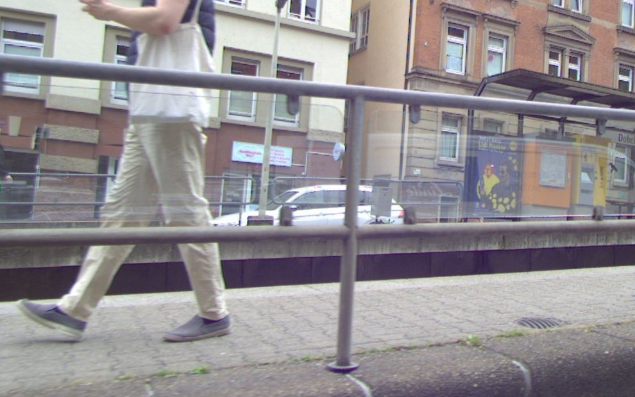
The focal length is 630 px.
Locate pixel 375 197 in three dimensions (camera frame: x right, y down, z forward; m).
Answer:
(1.17, -0.03, 12.46)

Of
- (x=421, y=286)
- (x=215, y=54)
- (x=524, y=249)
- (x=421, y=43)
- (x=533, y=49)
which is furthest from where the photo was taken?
(x=533, y=49)

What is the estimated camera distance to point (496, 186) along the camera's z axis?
13.8 m

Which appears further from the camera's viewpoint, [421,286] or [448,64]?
[448,64]

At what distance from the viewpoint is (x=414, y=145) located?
2323cm

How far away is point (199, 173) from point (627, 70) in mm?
29278

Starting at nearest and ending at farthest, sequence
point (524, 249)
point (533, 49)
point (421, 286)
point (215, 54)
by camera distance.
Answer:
point (215, 54) < point (421, 286) < point (524, 249) < point (533, 49)

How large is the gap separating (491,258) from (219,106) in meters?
11.0

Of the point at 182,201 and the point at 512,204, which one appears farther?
the point at 512,204

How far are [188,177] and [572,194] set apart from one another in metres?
13.3

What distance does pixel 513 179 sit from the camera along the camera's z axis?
45.5 feet

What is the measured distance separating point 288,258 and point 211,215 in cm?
869

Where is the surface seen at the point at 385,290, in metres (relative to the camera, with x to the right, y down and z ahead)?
(1.09, 1.41, 10.04)

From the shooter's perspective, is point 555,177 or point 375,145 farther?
point 375,145

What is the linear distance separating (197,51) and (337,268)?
8918mm

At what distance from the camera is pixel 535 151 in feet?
44.8

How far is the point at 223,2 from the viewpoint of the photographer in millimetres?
2582

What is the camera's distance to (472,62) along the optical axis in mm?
24096

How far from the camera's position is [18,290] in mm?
9556

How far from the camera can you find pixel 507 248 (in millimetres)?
12575

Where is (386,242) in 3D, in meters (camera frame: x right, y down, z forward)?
(1.20, 0.73, 10.75)

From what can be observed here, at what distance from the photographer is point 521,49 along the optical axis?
81.8 ft

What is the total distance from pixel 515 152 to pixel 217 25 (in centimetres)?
1244
